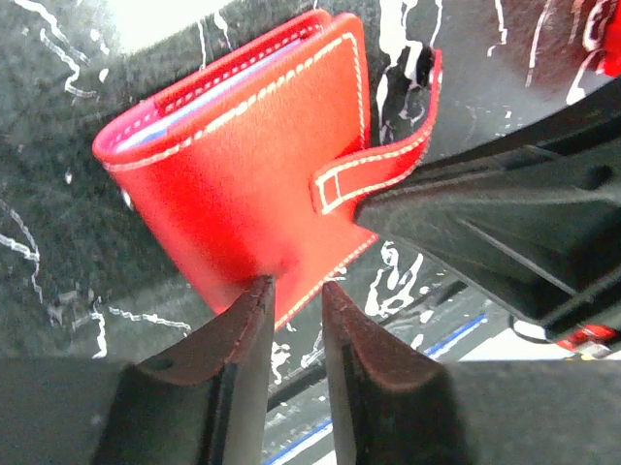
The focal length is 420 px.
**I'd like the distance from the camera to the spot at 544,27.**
0.190m.

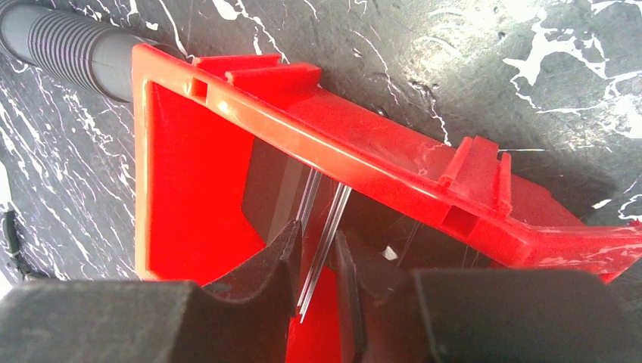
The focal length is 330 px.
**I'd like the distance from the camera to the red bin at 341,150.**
0.086m.

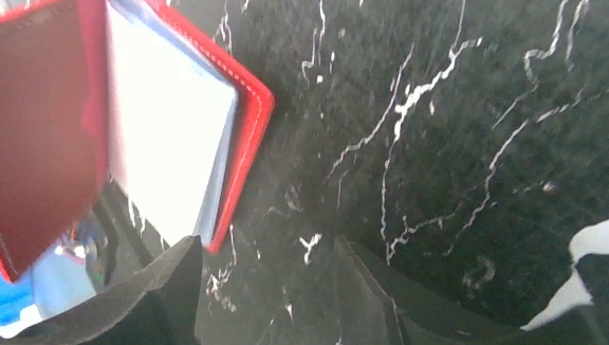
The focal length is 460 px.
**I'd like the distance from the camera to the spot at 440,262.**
0.127m.

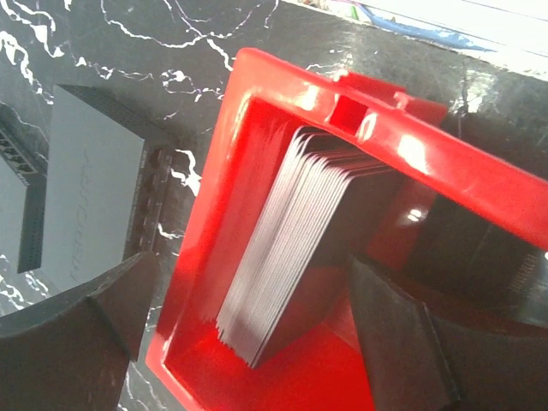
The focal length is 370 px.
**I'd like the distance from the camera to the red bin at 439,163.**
0.072m.

